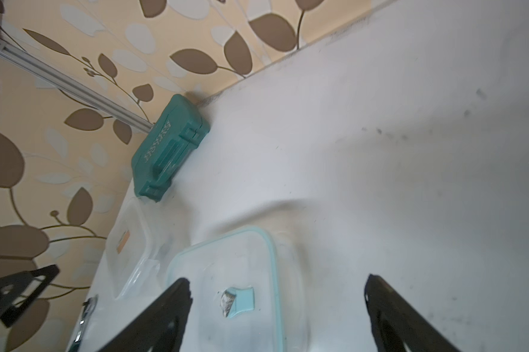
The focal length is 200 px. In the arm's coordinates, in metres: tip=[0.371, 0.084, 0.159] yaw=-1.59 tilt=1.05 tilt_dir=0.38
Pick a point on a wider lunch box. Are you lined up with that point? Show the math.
Wider lunch box: at (238, 298)
Where the gripper would land if it went straight down: (361, 287)
Offset right in the image ~ -0.152 m
Offset up in the image ~ -0.014 m
Image right, in the arm's axes = (cos(yaw), sin(yaw)) = (cos(-1.59), sin(-1.59)) = (-0.019, -1.000)
Image up, in the arm's axes = (-sin(yaw), cos(yaw)) = (1.000, -0.019)
Move = offset right * image right + offset up * image up = -0.152 * (-0.019, -1.000) + (-0.014) * (1.000, -0.019) = (-0.011, 0.152) m
Goal = tip + move = (0.371, 0.084) + (-0.011, 0.152) = (0.360, 0.236) m
Distance to move = sqrt((-0.011)**2 + 0.152**2) = 0.152 m
Lined up (within 0.02 m)? 0.152 >= 0.02, so no
